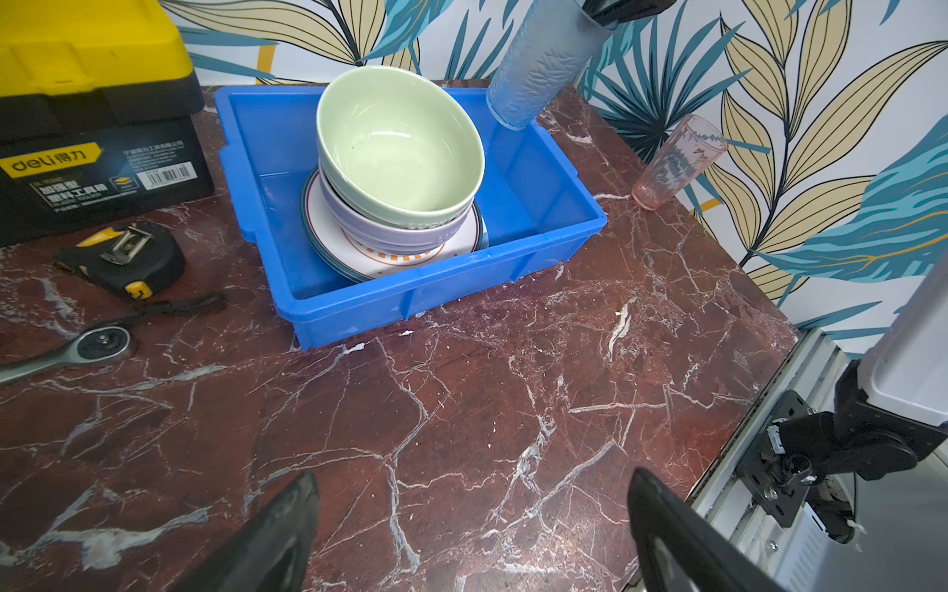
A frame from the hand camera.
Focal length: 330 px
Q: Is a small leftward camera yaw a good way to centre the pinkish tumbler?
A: no
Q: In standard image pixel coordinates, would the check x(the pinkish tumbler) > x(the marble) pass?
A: yes
